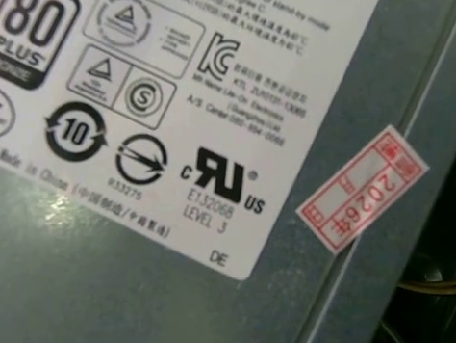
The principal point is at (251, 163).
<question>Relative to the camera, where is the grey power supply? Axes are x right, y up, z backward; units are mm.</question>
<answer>[18, 11, -45]</answer>
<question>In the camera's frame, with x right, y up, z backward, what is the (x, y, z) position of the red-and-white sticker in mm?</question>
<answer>[13, -3, -44]</answer>
